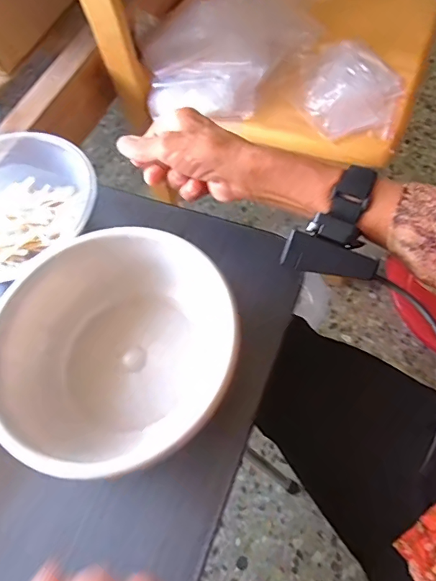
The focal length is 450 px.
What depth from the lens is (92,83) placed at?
0.631 metres

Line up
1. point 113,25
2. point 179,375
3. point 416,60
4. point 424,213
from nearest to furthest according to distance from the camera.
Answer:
point 424,213 → point 179,375 → point 113,25 → point 416,60

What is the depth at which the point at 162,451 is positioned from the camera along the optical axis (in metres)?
0.323

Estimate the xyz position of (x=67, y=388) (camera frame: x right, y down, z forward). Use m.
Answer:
(-0.122, 0.079, 0.391)

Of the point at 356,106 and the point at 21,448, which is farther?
the point at 356,106

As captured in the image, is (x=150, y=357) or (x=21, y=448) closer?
(x=21, y=448)

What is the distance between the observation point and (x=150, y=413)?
38.5 centimetres

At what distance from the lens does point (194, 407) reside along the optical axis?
347 mm

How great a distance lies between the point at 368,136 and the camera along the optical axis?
0.572m

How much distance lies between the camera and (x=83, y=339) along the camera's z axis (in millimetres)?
411

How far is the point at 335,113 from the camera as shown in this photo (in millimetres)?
590

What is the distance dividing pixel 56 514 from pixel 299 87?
1.933ft

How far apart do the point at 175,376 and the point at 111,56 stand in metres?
0.457

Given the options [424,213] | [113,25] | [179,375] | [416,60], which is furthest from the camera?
[416,60]

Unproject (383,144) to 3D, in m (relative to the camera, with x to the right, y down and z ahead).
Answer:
(0.221, -0.195, 0.567)

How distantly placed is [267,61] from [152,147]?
0.365 meters

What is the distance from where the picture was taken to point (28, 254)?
1.452ft

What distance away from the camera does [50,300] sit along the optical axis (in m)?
0.408

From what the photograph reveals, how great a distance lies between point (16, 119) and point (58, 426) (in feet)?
1.384

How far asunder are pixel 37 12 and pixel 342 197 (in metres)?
0.585

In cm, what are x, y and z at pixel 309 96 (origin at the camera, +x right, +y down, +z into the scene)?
(13.2, -27.9, 61.6)

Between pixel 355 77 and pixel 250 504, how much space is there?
70.8 cm

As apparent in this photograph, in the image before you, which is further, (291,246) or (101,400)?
(101,400)
